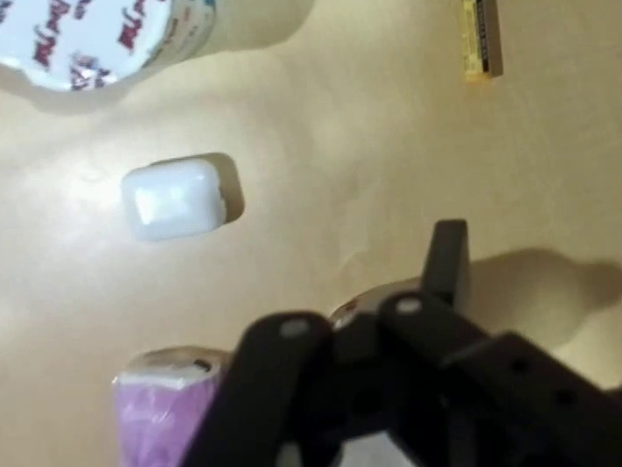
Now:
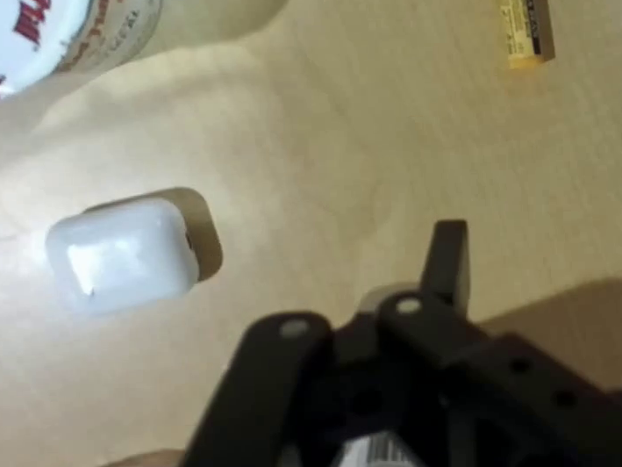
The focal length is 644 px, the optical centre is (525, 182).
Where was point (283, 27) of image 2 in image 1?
[300, 40]
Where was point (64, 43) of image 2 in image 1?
[149, 51]
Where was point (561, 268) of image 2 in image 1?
[499, 236]
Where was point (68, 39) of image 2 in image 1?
[151, 48]
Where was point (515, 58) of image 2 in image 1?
[469, 73]
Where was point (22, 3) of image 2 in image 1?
[124, 24]
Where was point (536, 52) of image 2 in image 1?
[485, 70]
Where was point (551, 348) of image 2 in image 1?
[488, 298]
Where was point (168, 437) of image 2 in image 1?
[194, 337]
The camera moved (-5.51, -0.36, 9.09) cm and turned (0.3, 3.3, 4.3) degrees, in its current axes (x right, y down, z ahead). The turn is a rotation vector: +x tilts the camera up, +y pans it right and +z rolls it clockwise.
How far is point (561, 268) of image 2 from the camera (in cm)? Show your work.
Same point in image 1: (499, 236)
Lens distortion: small
Without the rotation = (499, 236) rotated by (-0.3, -3.3, -4.3) degrees = (466, 243)
Parallax in x = 466 - 561 = -95 px
Pixels from centre = 466 - 525 = -59 px
Depth = (focal length · move right - pixels from centre · move ahead) / parallax = (644 · (-5.51) - (-59) · 9.09) / (-95) = (-3548.44 - (-536.31)) / (-95) = -3012.13 / (-95) = 31.7 cm
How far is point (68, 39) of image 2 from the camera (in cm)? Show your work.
Same point in image 1: (151, 48)
Lens distortion: small
Without the rotation = (151, 48) rotated by (-0.3, -3.3, -4.3) degrees = (91, 77)
Parallax in y = 77 - 39 = 38 px
Pixels from centre = 77 - 182 = -105 px
Depth = (focal length · move down - pixels from centre · move ahead) / parallax = (644 · (-0.36) - (-105) · 9.09) / 38 = (-231.84 - (-954.45)) / 38 = 722.61 / 38 = 19.0 cm
